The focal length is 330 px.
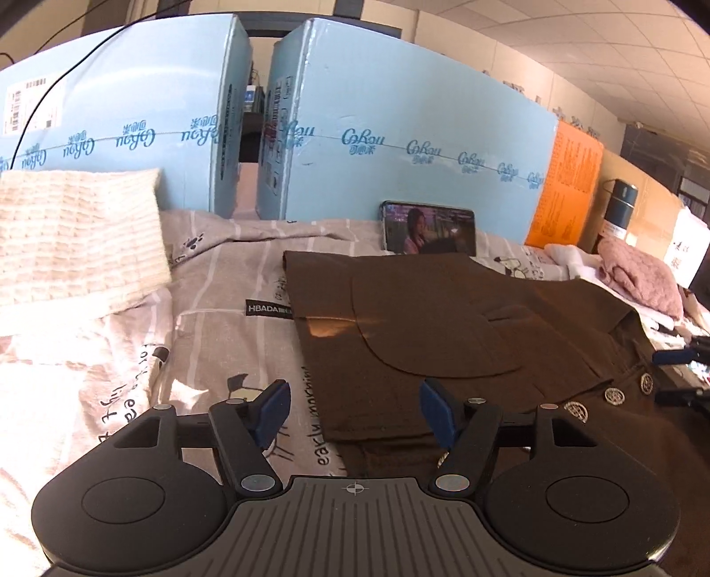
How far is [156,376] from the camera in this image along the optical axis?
169 millimetres

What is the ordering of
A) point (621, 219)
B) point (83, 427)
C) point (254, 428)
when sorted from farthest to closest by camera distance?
point (621, 219) → point (83, 427) → point (254, 428)

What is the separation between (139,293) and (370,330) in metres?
0.19

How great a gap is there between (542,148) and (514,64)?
4.57 metres

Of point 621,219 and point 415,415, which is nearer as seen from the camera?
point 415,415

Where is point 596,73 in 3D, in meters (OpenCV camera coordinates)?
(3.163, -3.080, 2.680)

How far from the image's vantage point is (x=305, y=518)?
49 mm

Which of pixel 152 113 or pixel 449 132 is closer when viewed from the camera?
pixel 152 113

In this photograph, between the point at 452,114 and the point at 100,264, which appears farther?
the point at 452,114

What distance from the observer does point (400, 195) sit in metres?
0.41

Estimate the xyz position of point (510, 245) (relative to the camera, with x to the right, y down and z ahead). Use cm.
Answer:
(25.4, -10.0, 50.2)

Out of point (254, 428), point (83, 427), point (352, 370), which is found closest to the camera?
point (254, 428)

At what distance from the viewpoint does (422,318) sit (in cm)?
26.5

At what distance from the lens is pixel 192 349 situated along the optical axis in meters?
0.20

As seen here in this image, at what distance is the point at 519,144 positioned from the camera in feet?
1.46

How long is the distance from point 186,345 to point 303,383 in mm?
84

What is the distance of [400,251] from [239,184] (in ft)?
1.28

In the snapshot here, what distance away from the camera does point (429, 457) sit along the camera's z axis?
0.16 m

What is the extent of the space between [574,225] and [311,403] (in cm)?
72.2

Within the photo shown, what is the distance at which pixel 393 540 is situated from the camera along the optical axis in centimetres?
4.4

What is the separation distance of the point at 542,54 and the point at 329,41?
4.81 metres

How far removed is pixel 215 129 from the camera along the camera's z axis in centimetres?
29.3

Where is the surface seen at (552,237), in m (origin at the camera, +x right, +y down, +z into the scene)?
(0.433, -0.152, 0.635)
